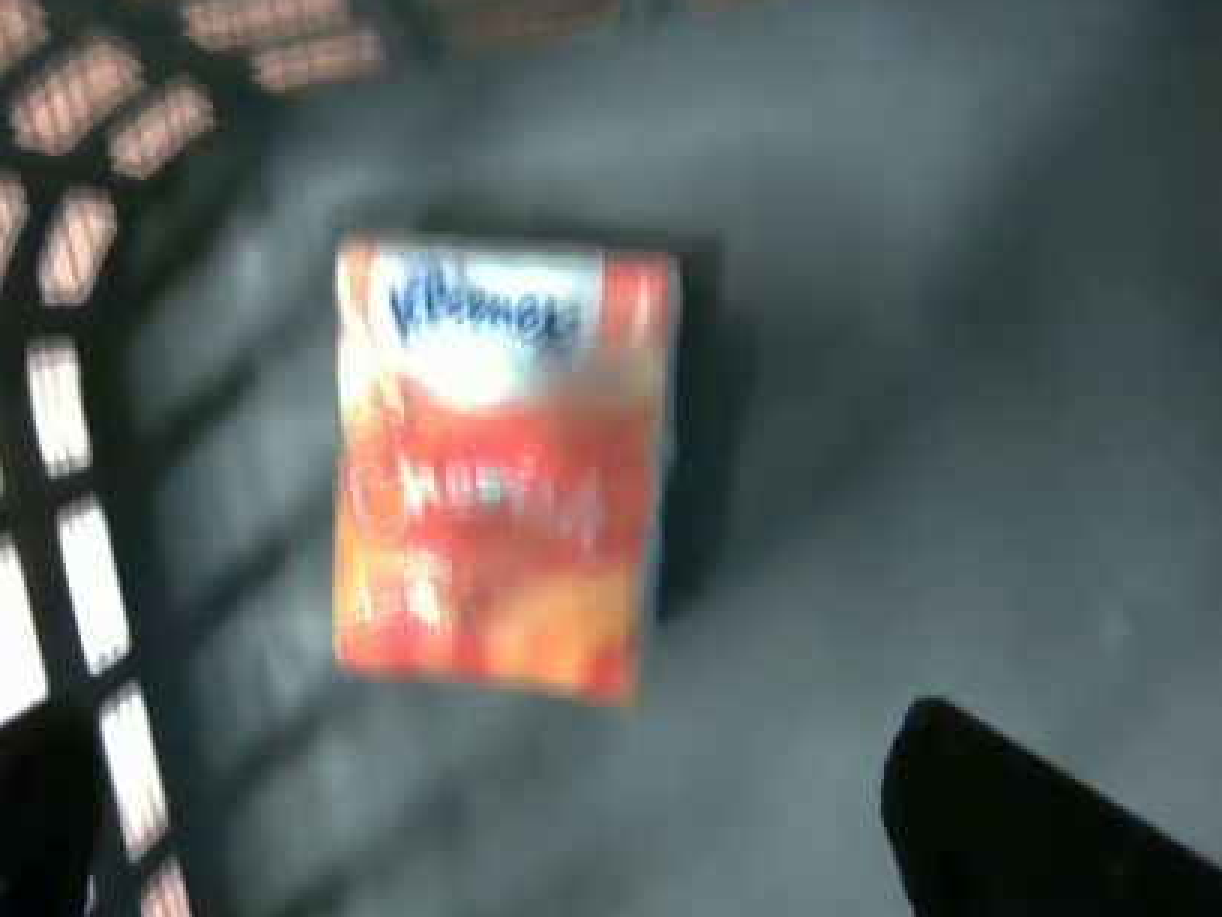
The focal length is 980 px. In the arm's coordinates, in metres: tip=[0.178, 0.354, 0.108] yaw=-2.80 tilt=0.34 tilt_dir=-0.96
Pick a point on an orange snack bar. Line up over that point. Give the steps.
Orange snack bar: at (507, 352)
Spot straight below the gripper: (513, 568)
Offset right in the image ≈ -0.001 m
Offset up in the image ≈ 0.035 m
Image right, in the arm's axes = (cos(yaw), sin(yaw)) = (cos(-2.80), sin(-2.80)) = (-0.942, -0.335)
Image up, in the arm's axes = (-sin(yaw), cos(yaw)) = (0.335, -0.942)
Move = offset right × image right + offset up × image up = -0.001 × (-0.942, -0.335) + 0.035 × (0.335, -0.942) = (0.013, -0.033) m
New position = tip + move = (0.178, 0.354) + (0.013, -0.033) = (0.191, 0.321) m
Distance to move = √(0.013² + (-0.033)²) = 0.035 m
Lined up to begin with (within 0.02 m)? 0.035 ≥ 0.02, so no
